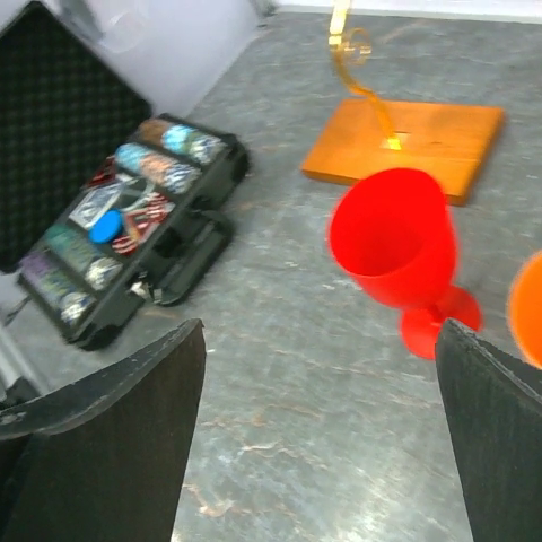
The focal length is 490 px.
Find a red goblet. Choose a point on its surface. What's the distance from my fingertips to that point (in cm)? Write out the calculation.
Where the fingertips would meet: pixel (319, 327), depth: about 15.0 cm
Red goblet: pixel (392, 239), depth: about 37.0 cm
Ahead = object depth - fingertip depth = 37.0 - 15.0 = 22.0 cm
Right of the fingertips: about 5.2 cm
Down from the fingertips: about -4.1 cm
Total distance = sqrt(ahead^2 + right^2 + down^2) = sqrt(22.0^2 + 5.2^2 + (-4.1)^2) = 23.0 cm
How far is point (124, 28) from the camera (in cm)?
77.9
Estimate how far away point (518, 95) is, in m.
0.54
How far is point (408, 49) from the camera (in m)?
0.67
